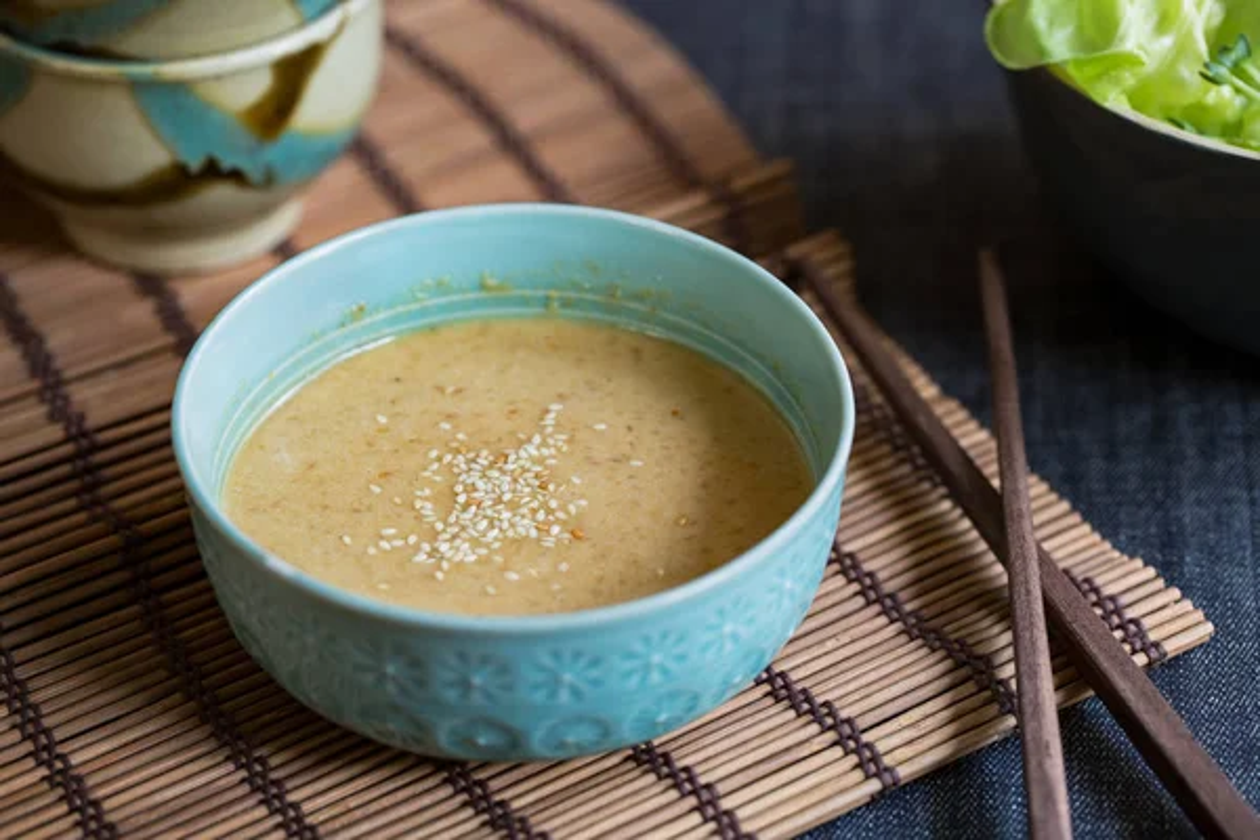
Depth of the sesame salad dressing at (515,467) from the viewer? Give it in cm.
The depth is 47.2 cm.
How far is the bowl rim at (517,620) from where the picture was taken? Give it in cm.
40.4 cm, roughly.
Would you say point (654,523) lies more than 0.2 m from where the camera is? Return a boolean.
True
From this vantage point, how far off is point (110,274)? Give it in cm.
The camera is 56.2 cm from point (110,274).
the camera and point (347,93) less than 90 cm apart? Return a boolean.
True
